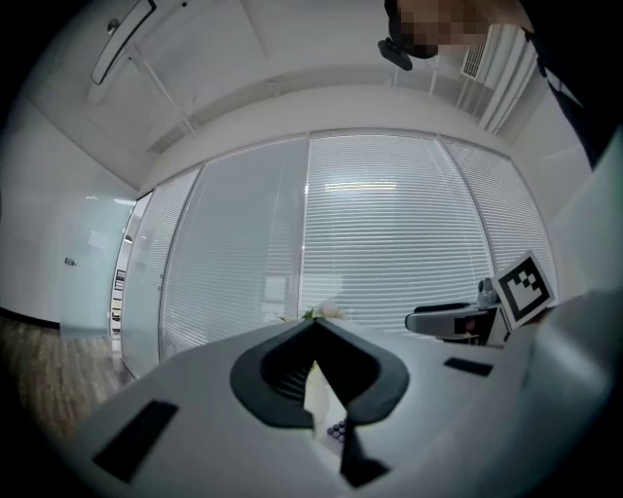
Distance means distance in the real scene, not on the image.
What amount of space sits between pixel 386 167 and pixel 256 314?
40.10 inches

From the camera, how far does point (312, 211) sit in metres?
0.710

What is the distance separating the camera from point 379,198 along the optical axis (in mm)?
665

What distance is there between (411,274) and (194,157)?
6.481 feet

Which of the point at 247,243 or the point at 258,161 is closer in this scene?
the point at 247,243

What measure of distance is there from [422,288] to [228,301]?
2.995ft

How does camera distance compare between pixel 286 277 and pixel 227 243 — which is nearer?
pixel 286 277

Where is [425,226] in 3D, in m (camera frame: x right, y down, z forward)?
(0.541, -0.109, 0.589)

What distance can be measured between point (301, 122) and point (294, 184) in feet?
1.847

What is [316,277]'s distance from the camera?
0.626 metres

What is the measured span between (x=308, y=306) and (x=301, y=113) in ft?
4.017

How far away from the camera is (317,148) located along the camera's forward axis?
0.822m

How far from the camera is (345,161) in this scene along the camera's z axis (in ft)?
2.486

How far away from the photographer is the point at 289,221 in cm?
72.1

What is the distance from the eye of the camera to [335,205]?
69.6cm

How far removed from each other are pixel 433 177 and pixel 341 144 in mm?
588

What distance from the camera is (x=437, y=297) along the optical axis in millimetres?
502

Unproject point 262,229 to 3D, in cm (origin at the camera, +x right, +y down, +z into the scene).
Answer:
(-25.7, -10.4, 73.7)

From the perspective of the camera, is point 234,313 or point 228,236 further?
point 228,236

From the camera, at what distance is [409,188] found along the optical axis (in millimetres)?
651

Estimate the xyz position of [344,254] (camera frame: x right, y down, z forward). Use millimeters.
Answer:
(141, 24, 630)

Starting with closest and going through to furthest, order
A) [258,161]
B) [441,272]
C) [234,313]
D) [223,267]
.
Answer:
[441,272] < [234,313] < [223,267] < [258,161]

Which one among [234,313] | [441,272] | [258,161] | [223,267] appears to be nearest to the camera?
[441,272]
